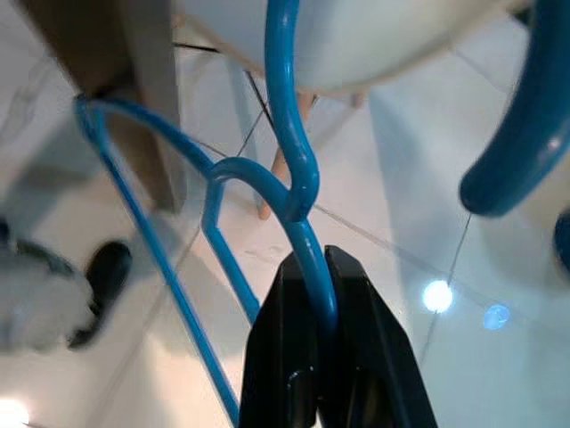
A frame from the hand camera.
* **depth to pixel 553,412 (mm):** 830
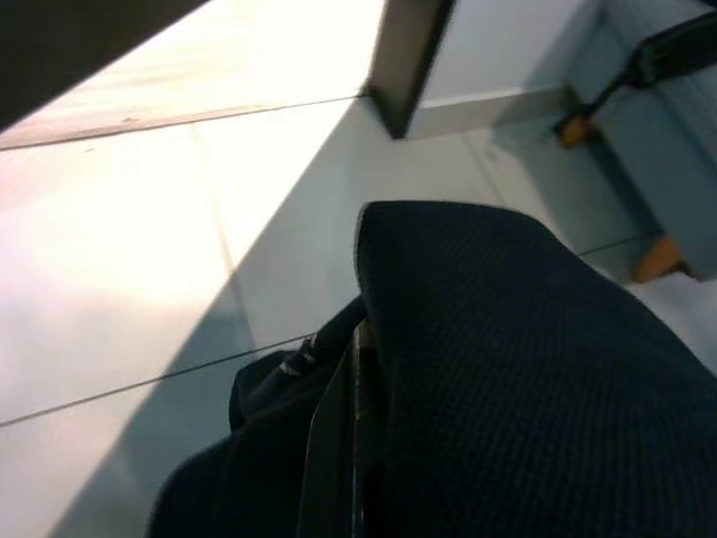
* **depth to pixel 78,186 (mm):** 856
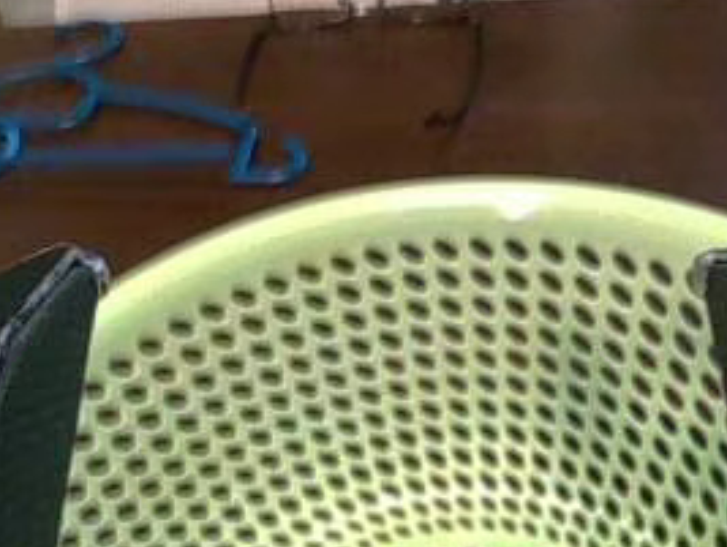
* **depth to pixel 240,25 (mm):** 710
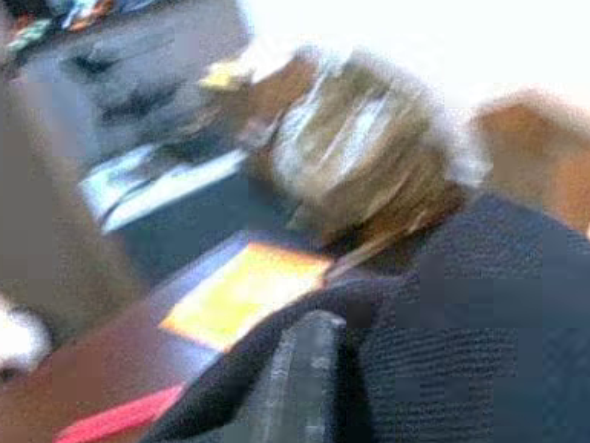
* **depth to pixel 508,376 (mm):** 77
